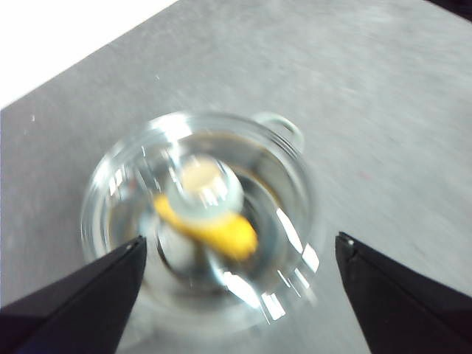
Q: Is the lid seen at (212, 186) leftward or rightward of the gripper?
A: Pretty sure it's left.
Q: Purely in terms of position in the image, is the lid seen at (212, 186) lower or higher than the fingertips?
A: The lid seen at (212, 186) is higher in the image.
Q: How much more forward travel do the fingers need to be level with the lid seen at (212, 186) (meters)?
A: Looks like 0.159 m.
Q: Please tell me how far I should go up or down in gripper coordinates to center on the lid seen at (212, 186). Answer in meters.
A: Shift 0.039 m down.
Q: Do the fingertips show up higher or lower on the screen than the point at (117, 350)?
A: The fingertips are higher in the image.
